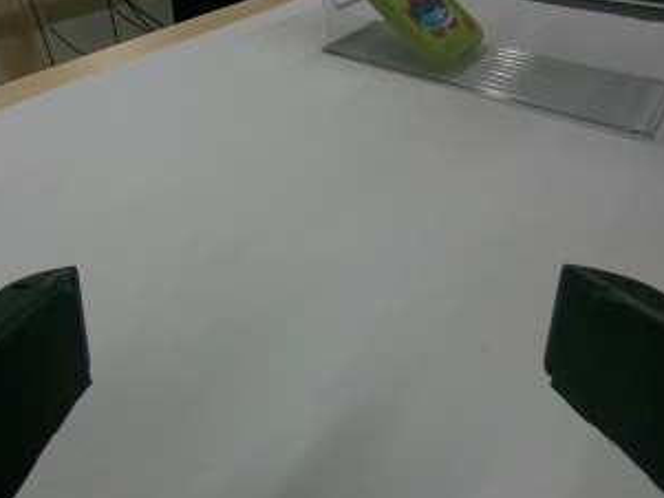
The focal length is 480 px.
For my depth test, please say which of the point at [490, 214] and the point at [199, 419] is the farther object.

The point at [490, 214]

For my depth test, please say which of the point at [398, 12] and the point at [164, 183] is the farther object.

The point at [398, 12]

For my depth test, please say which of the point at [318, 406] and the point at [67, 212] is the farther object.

The point at [67, 212]

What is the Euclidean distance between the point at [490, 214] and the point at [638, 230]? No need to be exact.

Approximately 73 millimeters

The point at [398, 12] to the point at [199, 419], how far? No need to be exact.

Approximately 331 millimeters

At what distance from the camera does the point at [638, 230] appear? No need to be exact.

Approximately 261 millimeters

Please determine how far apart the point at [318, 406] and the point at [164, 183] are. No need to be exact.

Approximately 159 millimeters

